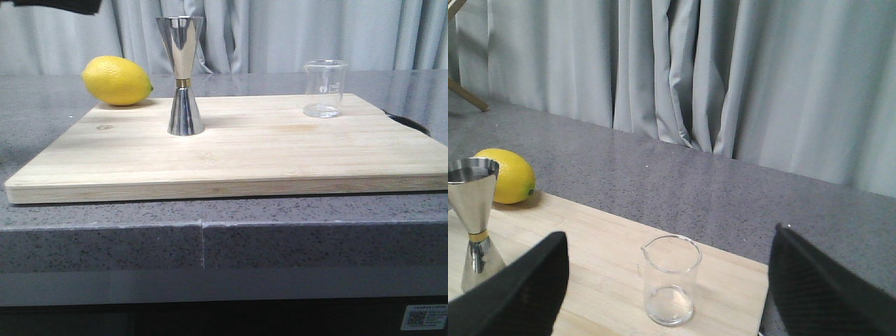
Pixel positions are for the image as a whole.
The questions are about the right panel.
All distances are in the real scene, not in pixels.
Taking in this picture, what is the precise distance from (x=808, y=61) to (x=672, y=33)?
0.806 feet

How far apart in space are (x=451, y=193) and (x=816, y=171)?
0.568 metres

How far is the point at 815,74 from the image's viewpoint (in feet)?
1.892

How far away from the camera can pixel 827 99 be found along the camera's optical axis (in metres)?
0.583

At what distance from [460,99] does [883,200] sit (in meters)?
0.971

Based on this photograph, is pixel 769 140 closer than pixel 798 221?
No

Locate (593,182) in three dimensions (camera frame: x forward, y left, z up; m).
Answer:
(0.545, 0.129, -0.035)

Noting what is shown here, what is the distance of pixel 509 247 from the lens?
36.4 cm

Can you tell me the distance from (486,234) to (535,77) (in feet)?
2.026

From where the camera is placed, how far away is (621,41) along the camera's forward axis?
0.690 meters

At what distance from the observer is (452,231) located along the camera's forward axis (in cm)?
37.5

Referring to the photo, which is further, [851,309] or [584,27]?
[584,27]

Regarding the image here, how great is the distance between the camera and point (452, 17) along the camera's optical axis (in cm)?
69.7

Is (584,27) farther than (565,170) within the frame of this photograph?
Yes

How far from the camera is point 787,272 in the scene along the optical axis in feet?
0.335

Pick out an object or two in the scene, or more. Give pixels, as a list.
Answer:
- beaker (671,284)

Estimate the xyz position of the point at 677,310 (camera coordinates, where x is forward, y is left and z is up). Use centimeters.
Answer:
(29.2, -0.3, -12.7)

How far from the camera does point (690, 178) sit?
0.589 metres
